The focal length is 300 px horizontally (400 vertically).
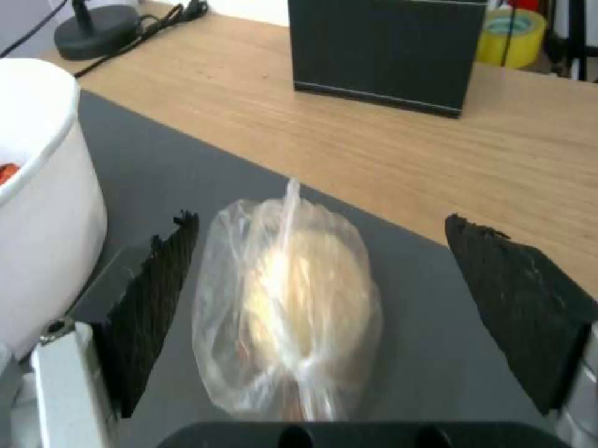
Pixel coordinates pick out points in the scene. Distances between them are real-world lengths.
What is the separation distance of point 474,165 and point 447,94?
77mm

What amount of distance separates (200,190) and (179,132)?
0.09 m

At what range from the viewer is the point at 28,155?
30.0 cm

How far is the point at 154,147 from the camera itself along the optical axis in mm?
350

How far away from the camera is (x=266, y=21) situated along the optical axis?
0.56 metres

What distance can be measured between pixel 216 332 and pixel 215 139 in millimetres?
208

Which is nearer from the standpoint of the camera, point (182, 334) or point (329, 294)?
point (329, 294)

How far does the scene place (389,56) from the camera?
33.9cm

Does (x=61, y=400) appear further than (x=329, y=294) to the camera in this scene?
No

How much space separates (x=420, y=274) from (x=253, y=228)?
13.0 cm

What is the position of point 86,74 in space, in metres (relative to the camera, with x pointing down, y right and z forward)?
(-0.182, -0.339, 0.487)

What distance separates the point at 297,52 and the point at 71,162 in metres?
0.27

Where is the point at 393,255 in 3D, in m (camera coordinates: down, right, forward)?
(0.018, 0.075, 0.243)

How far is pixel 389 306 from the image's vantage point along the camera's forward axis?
0.22 metres

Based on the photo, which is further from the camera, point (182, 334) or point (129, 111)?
point (129, 111)

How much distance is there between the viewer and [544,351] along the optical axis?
8.0cm

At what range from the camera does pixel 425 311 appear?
0.22 meters

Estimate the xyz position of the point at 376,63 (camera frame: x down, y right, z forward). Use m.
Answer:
(-0.140, 0.089, 0.350)

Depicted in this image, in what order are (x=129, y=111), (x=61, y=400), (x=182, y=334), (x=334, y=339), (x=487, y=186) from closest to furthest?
(x=61, y=400), (x=334, y=339), (x=182, y=334), (x=487, y=186), (x=129, y=111)

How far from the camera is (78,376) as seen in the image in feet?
0.21

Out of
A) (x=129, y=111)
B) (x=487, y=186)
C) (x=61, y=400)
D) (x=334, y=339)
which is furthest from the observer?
(x=129, y=111)

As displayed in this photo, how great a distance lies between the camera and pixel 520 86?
358mm

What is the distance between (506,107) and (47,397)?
1.358ft
